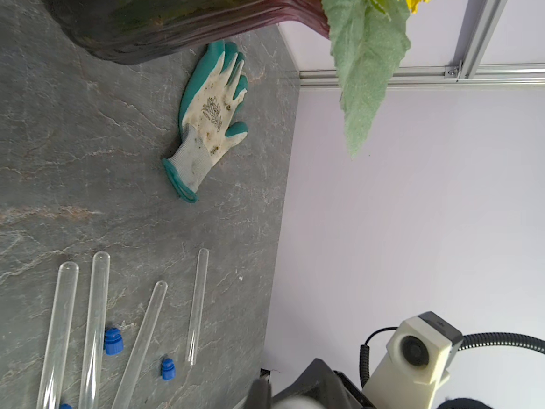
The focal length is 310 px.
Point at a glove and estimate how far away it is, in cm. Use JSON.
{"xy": [219, 84], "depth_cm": 41.3}
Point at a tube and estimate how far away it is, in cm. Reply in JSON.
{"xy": [141, 345], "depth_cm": 34.7}
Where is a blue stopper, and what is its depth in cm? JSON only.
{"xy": [113, 343], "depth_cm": 29.7}
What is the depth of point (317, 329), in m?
0.754
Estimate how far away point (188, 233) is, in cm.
41.1
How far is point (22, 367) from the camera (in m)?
0.234
